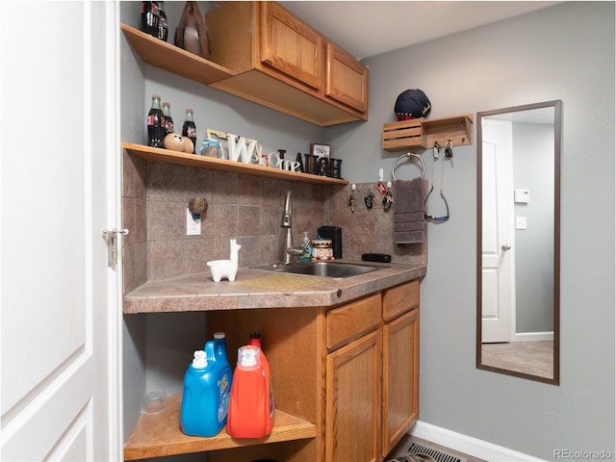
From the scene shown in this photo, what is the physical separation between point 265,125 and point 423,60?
1.07 m

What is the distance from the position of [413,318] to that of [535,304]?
63 cm

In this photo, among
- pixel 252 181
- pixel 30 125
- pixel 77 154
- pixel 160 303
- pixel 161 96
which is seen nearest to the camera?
pixel 30 125

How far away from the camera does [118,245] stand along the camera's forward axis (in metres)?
1.11

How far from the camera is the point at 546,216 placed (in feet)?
5.85

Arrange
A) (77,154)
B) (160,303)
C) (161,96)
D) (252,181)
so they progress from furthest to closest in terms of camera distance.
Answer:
(252,181)
(161,96)
(160,303)
(77,154)

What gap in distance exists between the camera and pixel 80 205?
0.83 metres

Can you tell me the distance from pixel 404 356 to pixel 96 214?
1639mm

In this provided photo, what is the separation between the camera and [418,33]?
202cm

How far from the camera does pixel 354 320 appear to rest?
1.41 meters

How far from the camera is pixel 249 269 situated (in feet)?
5.97

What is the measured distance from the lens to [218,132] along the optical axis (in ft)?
5.66

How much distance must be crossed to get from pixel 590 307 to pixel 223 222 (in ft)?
6.07

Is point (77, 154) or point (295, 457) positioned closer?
point (77, 154)

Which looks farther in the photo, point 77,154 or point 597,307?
point 597,307

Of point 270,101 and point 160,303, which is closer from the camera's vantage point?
point 160,303

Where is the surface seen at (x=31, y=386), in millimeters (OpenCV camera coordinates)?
(-499, 280, 621)

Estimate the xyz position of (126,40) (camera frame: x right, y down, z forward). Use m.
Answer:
(-0.63, -0.66, 1.19)

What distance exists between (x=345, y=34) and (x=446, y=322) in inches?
71.2

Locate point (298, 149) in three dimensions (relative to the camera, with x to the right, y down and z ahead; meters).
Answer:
(-0.06, -0.55, 2.32)

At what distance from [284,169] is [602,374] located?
186 centimetres

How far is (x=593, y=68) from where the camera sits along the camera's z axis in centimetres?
167

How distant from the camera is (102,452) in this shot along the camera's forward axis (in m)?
1.00
